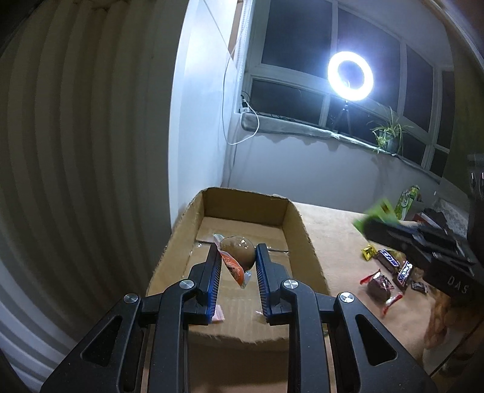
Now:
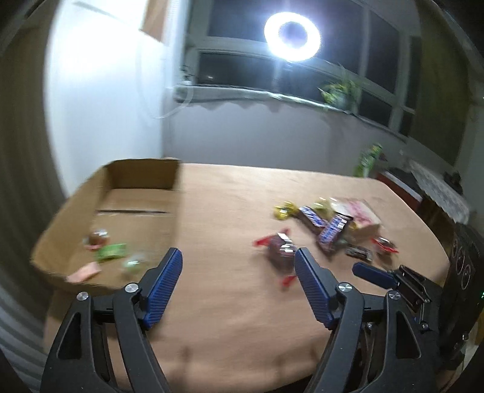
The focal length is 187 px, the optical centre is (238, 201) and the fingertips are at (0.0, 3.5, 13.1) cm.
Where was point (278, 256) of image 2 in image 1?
[382, 291]
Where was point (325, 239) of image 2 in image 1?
[403, 277]
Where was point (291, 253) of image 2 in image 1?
[388, 288]
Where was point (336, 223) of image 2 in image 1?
[407, 264]
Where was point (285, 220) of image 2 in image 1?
[369, 261]
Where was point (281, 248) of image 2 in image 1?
[383, 285]
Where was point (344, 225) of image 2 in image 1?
[412, 265]
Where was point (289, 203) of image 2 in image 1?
[369, 246]
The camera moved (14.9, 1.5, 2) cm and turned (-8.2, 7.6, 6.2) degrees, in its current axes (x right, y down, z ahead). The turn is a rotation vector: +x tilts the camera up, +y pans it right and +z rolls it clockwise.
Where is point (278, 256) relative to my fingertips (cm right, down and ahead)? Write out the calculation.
Match in image 1: (382, 291)
Lens distortion: too large to triangulate
Depth by eye ≈ 22.4 cm
Right of the camera ≈ 5.1 cm
Down from the camera ≈ 6.9 cm
From the fingertips = (right, down, depth) - fingertips = (5.1, 6.9, 22.4) - (0.0, 3.5, 13.1) = (5.1, 3.4, 9.3) cm
Is that point where the fingertips would close? no
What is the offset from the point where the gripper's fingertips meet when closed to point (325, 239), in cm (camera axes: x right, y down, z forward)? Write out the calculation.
Match in image 1: (403, 277)
Lens distortion: too large to triangulate
Depth by eye ≈ 24.9 cm
Right of the camera ≈ 12.9 cm
Down from the camera ≈ 5.6 cm
From the fingertips = (right, down, depth) - fingertips = (12.9, 5.6, 24.9) - (0.0, 3.5, 13.1) = (12.9, 2.1, 11.8) cm
Is that point where the fingertips would close? no
